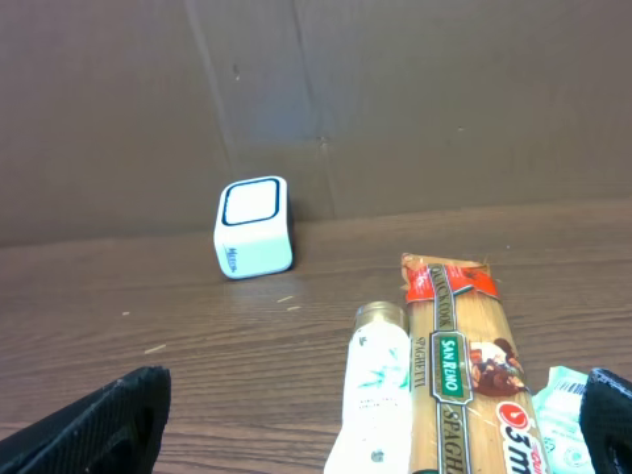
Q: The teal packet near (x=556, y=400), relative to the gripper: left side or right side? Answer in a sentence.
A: To reach the teal packet near (x=556, y=400), the hand has to go right.
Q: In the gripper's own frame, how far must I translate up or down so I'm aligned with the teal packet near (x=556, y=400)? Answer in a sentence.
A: The up/down offset of the teal packet near (x=556, y=400) from the tool axis, in the tool frame, is 14.5 centimeters down.
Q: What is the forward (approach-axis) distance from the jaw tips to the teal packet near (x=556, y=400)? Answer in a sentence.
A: Depth-wise, along the approach, the teal packet near (x=556, y=400) lies in front of the fingers by 13.9 centimeters.
